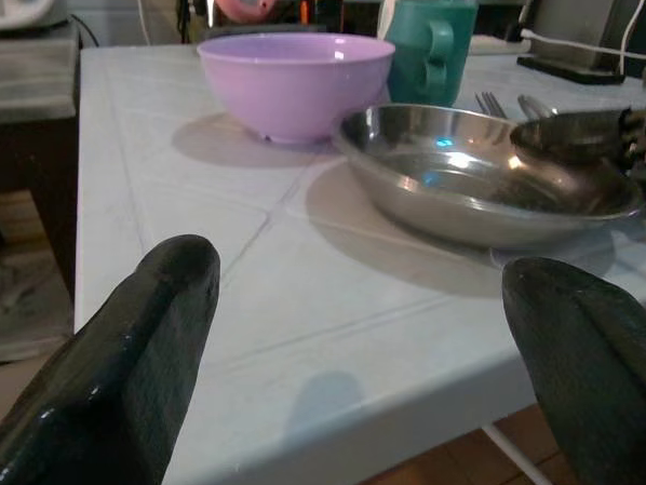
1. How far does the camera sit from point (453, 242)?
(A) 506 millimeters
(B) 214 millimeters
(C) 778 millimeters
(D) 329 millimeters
(B)
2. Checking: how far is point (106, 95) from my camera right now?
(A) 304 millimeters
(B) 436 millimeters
(B)
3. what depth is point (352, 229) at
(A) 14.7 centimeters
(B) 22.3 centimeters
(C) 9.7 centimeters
(B)
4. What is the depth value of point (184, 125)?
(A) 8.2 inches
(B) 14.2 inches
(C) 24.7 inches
(B)
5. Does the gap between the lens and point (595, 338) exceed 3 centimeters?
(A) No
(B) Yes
(B)
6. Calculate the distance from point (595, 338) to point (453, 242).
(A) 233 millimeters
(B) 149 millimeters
(B)
